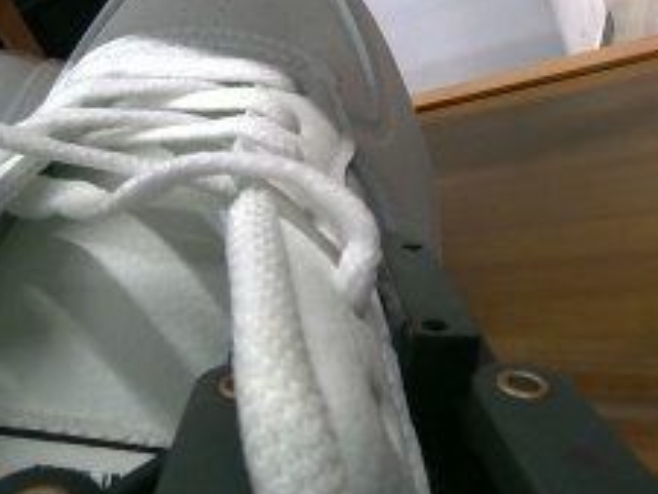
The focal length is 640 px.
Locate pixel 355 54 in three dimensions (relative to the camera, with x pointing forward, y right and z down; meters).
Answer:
(0.175, 0.007, -0.053)

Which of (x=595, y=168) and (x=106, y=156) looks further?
(x=595, y=168)

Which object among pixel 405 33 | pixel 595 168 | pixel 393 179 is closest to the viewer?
pixel 393 179

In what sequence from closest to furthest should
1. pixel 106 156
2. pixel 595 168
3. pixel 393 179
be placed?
1. pixel 106 156
2. pixel 393 179
3. pixel 595 168

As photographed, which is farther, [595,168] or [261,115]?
[595,168]

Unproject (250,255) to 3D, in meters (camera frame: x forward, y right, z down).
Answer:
(0.083, -0.010, 0.001)

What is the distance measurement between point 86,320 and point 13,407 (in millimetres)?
19

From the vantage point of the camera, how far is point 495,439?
2.63 inches

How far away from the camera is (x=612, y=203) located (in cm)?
23.5

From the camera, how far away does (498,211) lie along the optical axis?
0.263 meters

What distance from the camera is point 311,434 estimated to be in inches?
2.45

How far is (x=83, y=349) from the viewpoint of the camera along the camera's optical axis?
11.2 cm

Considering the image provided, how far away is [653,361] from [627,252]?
0.171 feet

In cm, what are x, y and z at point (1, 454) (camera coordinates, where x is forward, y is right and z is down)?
(9.8, -5.2, 3.3)

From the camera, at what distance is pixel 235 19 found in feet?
0.544

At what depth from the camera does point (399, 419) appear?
0.076 metres

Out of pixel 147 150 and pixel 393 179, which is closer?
pixel 147 150

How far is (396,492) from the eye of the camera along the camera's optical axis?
0.061m

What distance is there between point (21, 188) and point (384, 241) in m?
0.071

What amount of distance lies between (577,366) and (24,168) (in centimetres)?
14.8

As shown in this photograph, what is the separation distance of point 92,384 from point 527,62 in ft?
6.126

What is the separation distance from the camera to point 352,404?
0.067m
